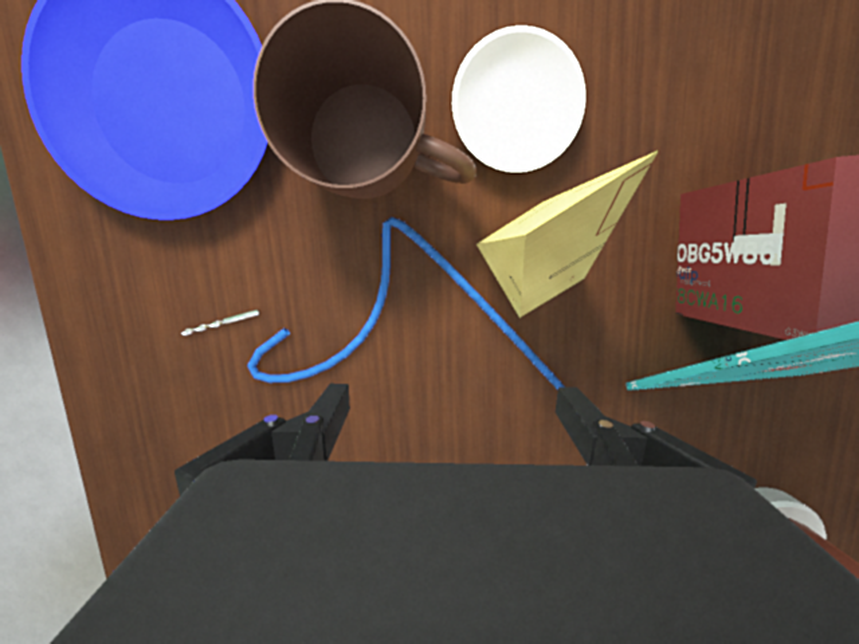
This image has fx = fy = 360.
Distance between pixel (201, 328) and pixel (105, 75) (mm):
181 mm
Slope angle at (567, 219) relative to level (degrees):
63 deg
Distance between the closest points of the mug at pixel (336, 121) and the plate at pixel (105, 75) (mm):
16 mm
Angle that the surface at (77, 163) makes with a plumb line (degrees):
45 deg
